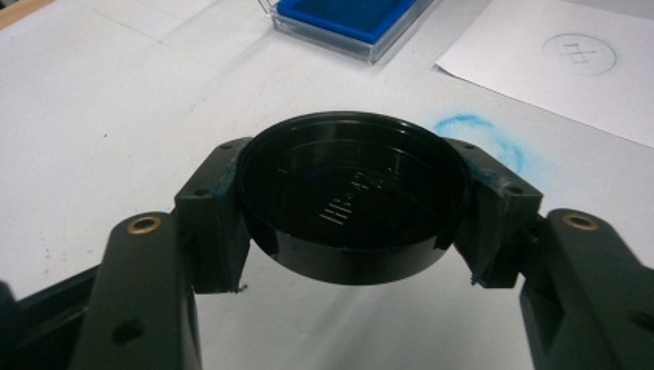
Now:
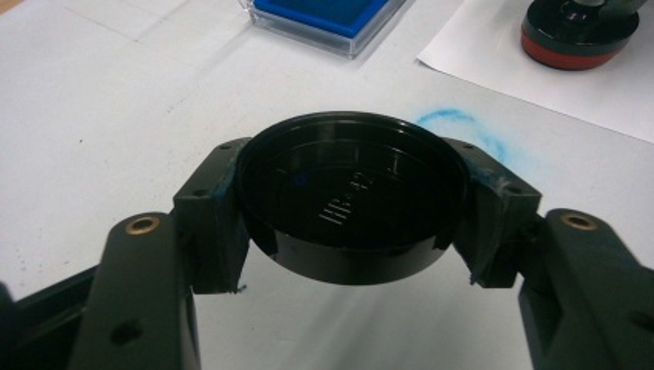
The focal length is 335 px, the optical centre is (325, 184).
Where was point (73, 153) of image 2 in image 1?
[97, 147]
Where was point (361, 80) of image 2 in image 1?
[381, 85]
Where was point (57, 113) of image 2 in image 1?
[83, 108]
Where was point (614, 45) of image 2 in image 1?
moved
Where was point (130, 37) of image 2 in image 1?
[154, 38]
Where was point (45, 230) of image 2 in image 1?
[69, 220]
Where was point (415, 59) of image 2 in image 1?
[434, 65]
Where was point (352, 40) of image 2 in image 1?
[372, 46]
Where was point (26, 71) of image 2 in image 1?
[55, 68]
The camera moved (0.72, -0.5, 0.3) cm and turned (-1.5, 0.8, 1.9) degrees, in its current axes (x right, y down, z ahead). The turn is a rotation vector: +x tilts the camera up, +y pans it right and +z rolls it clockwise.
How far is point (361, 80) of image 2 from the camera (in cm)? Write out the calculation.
Same point in image 1: (381, 85)
Lens distortion: small
Without the rotation = (381, 85) rotated by (1.5, -0.8, -1.9) degrees = (373, 74)
Shift in x = 373 - 361 = 12 px
Pixels from centre = 373 - 325 = 48 px
Depth = (focal length · move right - pixels from centre · move ahead) / shift = (335 · 0.72 - 48 · 0.3) / 12 = (241.2 - 14.4) / 12 = 226.8 / 12 = 18.9 cm
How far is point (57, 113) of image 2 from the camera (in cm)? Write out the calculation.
Same point in image 1: (83, 108)
Lens distortion: small
Without the rotation = (83, 108) rotated by (1.5, -0.8, -1.9) degrees = (72, 106)
Shift in x = 72 - 57 = 15 px
Pixels from centre = 72 - 325 = -253 px
Depth = (focal length · move right - pixels from centre · move ahead) / shift = (335 · 0.72 - (-253) · 0.3) / 15 = (241.2 - (-75.9)) / 15 = 317.1 / 15 = 21.1 cm
